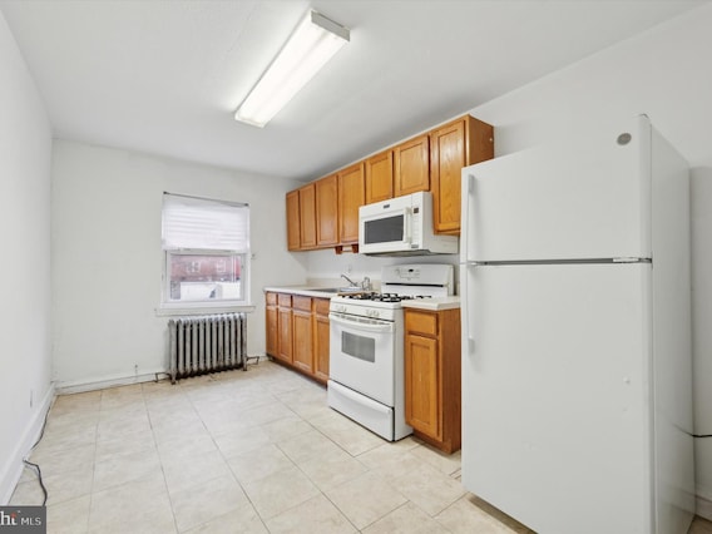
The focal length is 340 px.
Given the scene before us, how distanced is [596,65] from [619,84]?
0.19 m

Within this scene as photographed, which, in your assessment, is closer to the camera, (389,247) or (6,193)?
(6,193)

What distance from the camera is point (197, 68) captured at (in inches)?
85.9

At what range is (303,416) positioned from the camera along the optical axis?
2730 millimetres

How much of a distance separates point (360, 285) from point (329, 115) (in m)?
1.79

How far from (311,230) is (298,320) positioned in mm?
1147

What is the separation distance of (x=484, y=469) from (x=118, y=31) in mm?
2960

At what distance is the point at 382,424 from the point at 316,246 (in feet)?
7.68

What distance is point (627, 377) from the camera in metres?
1.19

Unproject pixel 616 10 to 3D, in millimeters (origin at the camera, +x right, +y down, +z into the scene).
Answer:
(1304, -1286, 1691)

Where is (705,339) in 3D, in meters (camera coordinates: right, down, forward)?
(1.71, 0.35, 1.65)

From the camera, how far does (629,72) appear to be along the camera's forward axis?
1901mm

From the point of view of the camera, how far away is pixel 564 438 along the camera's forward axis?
134 cm

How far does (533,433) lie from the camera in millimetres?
1442

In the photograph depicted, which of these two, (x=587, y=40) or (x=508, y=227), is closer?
(x=508, y=227)

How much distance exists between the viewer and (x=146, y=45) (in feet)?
6.49

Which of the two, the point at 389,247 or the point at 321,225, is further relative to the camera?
the point at 321,225

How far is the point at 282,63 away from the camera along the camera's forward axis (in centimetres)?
204

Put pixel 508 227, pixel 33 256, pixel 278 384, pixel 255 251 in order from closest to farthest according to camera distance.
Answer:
pixel 508 227 < pixel 33 256 < pixel 278 384 < pixel 255 251

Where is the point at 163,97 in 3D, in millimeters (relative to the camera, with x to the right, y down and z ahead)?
(-1429, -1263, 2554)

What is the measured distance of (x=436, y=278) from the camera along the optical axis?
2.88 meters

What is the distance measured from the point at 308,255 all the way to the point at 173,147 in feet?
6.88

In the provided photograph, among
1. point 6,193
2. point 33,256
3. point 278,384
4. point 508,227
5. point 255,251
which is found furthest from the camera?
point 255,251
